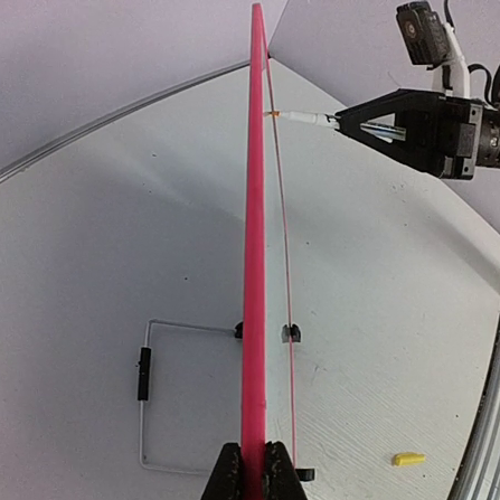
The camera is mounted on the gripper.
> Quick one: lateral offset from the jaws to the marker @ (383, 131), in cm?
Around 9.8 cm to the right.
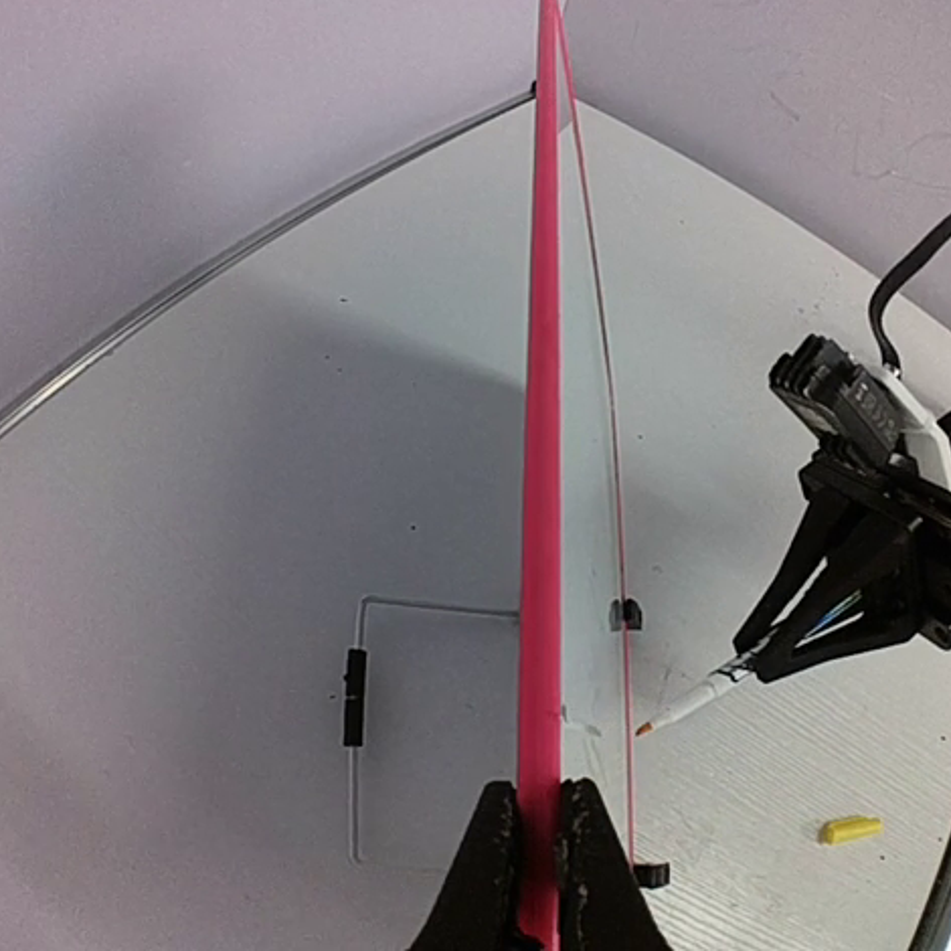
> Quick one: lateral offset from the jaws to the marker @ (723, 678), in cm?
Around 6.9 cm to the right.
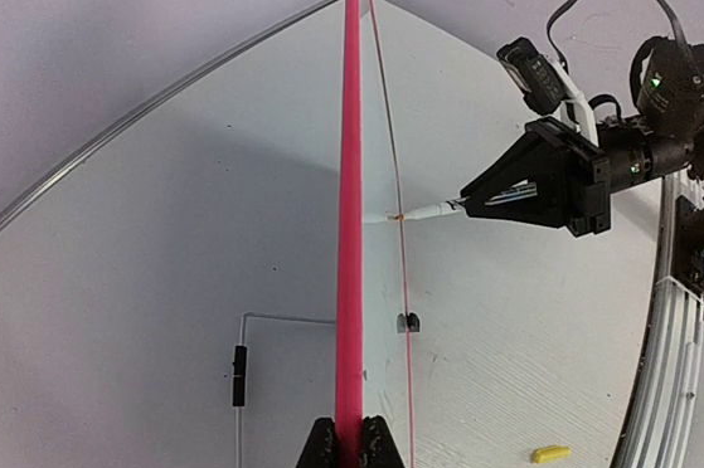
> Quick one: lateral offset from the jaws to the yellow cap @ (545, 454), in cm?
Around 19.1 cm to the right.
